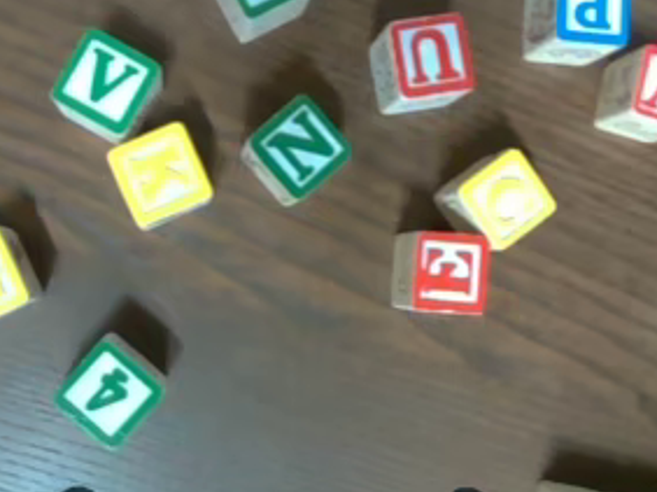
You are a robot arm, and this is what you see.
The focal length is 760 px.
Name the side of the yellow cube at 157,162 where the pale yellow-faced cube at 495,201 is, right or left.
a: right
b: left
a: right
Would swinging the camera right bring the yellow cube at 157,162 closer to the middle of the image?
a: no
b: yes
a: no
